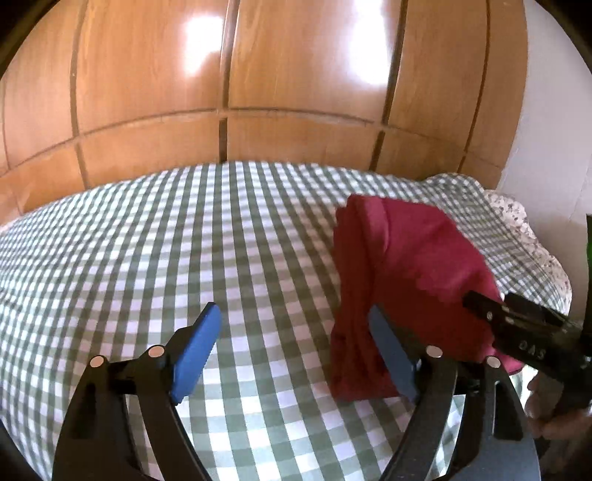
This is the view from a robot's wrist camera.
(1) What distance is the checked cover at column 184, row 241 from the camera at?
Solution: The depth is 29.7 centimeters.
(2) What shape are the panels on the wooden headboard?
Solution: Roughly rectangular.
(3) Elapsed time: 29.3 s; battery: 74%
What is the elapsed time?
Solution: The elapsed time is 29.3 s.
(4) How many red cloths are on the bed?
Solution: There is one red cloth on the bed.
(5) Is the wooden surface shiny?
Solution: Yes, it reflects light.
